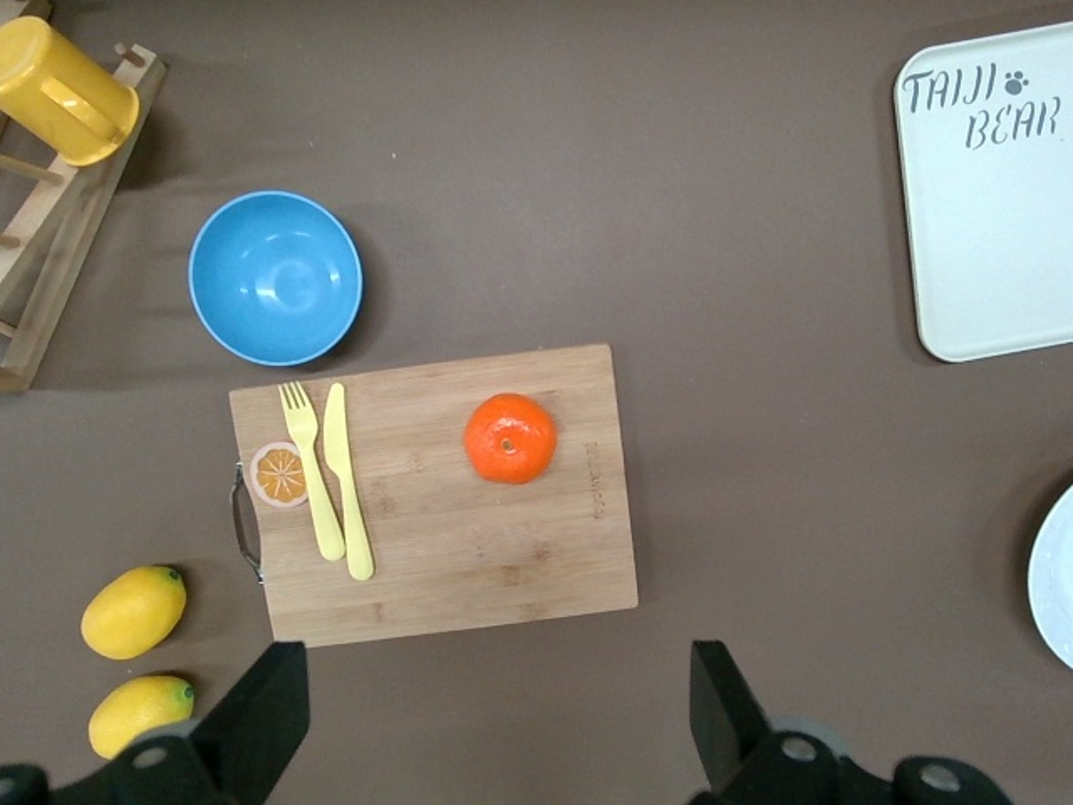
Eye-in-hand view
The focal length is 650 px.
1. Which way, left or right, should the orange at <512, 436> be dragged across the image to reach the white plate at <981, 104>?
right
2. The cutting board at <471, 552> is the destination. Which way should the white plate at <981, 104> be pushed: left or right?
left
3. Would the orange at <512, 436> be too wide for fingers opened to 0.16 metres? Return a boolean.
false
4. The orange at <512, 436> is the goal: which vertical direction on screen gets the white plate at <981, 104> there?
down
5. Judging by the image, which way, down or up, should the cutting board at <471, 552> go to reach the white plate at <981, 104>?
up
